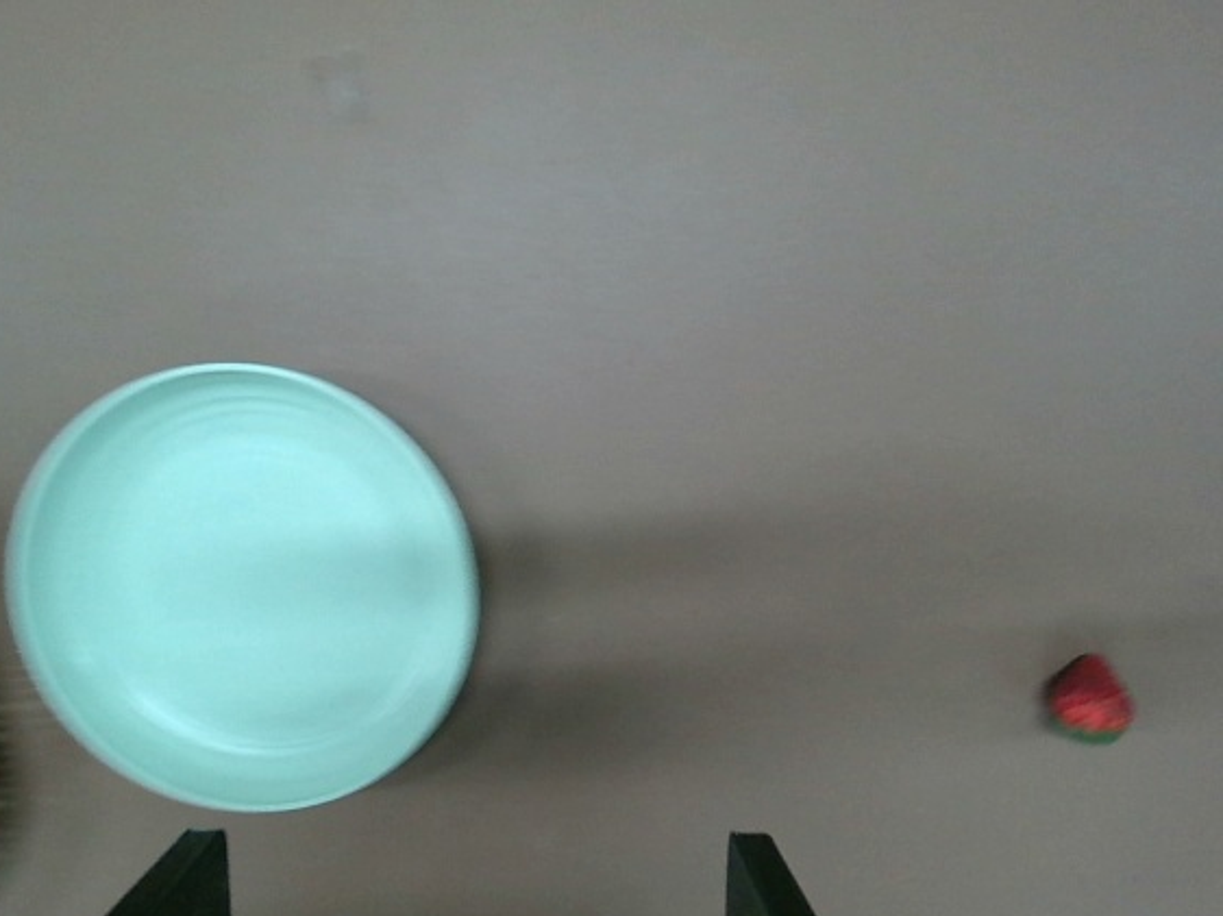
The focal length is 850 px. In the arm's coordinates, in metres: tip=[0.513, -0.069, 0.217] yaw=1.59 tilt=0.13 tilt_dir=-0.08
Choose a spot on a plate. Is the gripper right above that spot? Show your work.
Plate: pixel (246, 586)
Spot straight below the gripper: (516, 564)
Offset right in the picture: about -0.122 m
Offset up in the picture: about -0.008 m
Picture right, in the arm's axes = (cos(yaw), sin(yaw)) = (cos(1.59), sin(1.59)) = (-0.019, 1.000)
Picture up, in the arm's axes = (-sin(yaw), cos(yaw)) = (-1.000, -0.019)
Move = offset right * picture right + offset up * picture up = -0.122 * (-0.019, 1.000) + (-0.008) * (-1.000, -0.019) = (0.010, -0.122) m
Target = tip + move = (0.513, -0.069) + (0.010, -0.122) = (0.523, -0.191) m
Length of the move = sqrt(0.010^2 + (-0.122)^2) = 0.122 m
Lined up (within 0.02 m)? 0.122 >= 0.02, so no
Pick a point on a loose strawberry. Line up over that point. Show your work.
Loose strawberry: pixel (1086, 697)
Spot straight below the gripper: (516, 564)
Offset right in the picture: about 0.251 m
Offset up in the picture: about -0.060 m
Picture right, in the arm's axes = (cos(yaw), sin(yaw)) = (cos(1.59), sin(1.59)) = (-0.019, 1.000)
Picture up, in the arm's axes = (-sin(yaw), cos(yaw)) = (-1.000, -0.019)
Move = offset right * picture right + offset up * picture up = 0.251 * (-0.019, 1.000) + (-0.060) * (-1.000, -0.019) = (0.055, 0.252) m
Target = tip + move = (0.513, -0.069) + (0.055, 0.252) = (0.568, 0.183) m
Length of the move = sqrt(0.055^2 + 0.252^2) = 0.258 m
Lined up before moving (within 0.02 m)? 0.258 >= 0.02, so no
